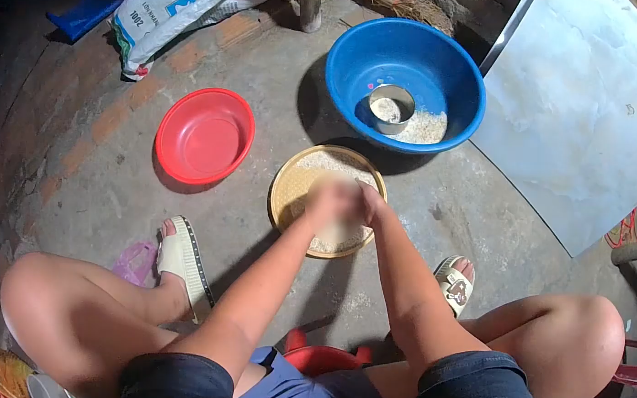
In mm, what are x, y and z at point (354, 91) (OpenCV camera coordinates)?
(103, -300, 748)

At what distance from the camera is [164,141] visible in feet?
2.087

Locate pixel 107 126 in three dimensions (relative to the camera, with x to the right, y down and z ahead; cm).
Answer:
(-65.4, -20.9, 67.0)

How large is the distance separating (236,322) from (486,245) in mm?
613

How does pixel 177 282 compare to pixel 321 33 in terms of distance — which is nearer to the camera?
pixel 177 282

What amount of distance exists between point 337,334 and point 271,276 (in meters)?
0.311

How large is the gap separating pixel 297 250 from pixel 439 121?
1.769 feet

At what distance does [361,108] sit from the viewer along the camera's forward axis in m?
0.725

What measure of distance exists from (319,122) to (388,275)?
473 millimetres

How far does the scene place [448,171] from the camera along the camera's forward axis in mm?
686

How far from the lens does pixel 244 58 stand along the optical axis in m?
0.796

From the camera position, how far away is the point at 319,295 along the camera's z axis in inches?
24.69

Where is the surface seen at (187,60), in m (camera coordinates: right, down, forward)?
(-0.400, -0.414, 0.712)

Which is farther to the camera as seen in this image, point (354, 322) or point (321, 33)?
point (321, 33)

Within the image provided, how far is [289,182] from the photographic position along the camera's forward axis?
2.221ft

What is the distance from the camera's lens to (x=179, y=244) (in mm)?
554

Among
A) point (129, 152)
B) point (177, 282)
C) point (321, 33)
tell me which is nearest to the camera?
point (177, 282)

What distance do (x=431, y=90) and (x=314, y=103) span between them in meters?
0.348

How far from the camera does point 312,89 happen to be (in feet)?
2.494

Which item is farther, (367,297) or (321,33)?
(321,33)

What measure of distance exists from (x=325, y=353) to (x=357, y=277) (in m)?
0.211

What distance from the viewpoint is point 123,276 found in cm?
59.8

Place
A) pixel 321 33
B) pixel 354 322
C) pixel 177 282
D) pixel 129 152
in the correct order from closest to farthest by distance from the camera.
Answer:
pixel 177 282
pixel 354 322
pixel 129 152
pixel 321 33
